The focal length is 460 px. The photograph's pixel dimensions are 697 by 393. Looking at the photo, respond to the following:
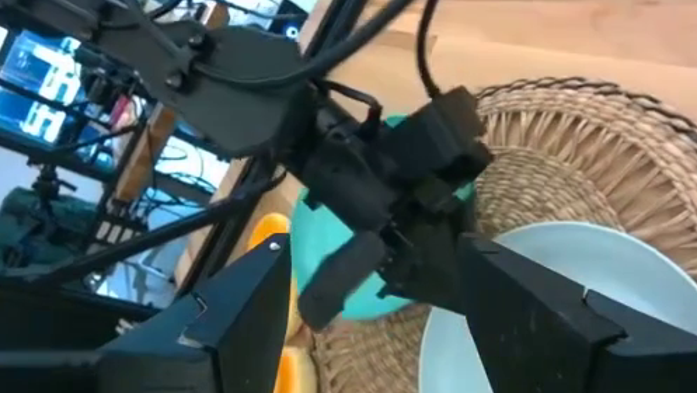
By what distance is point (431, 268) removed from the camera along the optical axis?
266 millimetres

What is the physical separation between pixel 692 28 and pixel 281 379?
1.417 feet

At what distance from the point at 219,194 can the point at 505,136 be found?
0.571 m

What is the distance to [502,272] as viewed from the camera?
0.087 m

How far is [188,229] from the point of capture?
26.09 inches

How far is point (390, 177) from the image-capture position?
26.8 centimetres

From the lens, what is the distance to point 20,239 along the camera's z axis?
1.804 metres

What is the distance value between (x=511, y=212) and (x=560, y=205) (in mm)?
38

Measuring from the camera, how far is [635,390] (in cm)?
5.6

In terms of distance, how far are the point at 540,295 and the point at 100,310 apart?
716 mm

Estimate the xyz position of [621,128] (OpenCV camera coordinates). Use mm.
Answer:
(183, -46, 306)

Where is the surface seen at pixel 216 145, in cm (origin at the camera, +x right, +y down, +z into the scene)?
(-6.6, -2.6, 22.8)

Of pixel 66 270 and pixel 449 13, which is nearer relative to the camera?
pixel 449 13

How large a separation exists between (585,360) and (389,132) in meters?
0.214

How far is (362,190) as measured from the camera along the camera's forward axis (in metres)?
0.269

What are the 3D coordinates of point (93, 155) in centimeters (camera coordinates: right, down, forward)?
(-124.0, -20.2, 217.6)

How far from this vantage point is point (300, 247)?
0.491 metres

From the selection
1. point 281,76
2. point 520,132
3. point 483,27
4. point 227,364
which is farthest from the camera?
point 483,27

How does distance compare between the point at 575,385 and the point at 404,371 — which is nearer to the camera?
the point at 575,385

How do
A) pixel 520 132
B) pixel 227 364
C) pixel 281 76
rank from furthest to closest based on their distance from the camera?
pixel 520 132
pixel 281 76
pixel 227 364

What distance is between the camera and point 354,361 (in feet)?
1.397

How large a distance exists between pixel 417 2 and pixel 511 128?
25.7cm

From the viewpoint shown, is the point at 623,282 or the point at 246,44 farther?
the point at 623,282
